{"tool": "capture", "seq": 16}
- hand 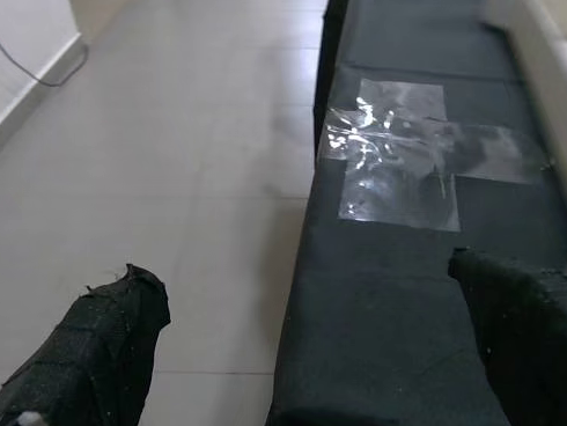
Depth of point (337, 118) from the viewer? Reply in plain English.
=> From the viewpoint of this photo, point (337, 118) is 303mm away.
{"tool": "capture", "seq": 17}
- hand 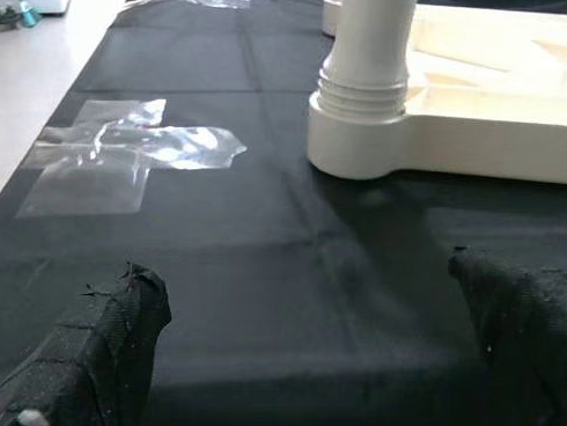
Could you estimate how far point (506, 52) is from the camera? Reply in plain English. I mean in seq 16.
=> Point (506, 52) has a depth from the camera of 356mm.
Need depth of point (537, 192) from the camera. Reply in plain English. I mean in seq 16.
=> The scene depth at point (537, 192) is 232mm.
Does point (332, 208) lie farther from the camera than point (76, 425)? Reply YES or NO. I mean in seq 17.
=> YES.
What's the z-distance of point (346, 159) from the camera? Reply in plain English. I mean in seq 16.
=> In camera coordinates, point (346, 159) has a depth of 270mm.
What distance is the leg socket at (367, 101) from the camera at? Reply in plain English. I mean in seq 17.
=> The depth of the leg socket at (367, 101) is 220mm.
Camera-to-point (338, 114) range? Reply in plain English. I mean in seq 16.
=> In camera coordinates, point (338, 114) has a depth of 306mm.
